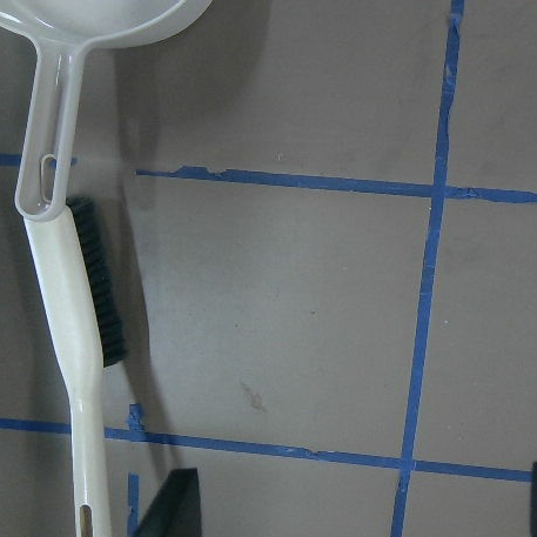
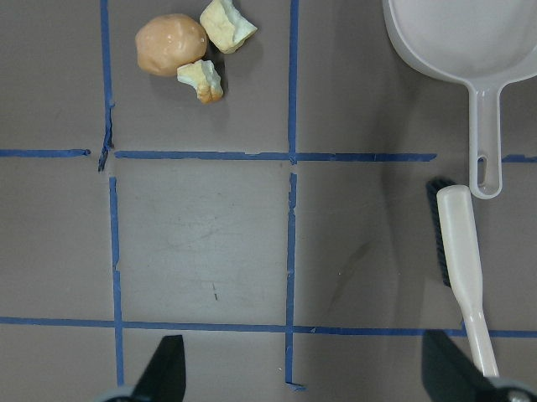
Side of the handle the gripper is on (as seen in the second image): left
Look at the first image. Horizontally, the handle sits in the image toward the left.
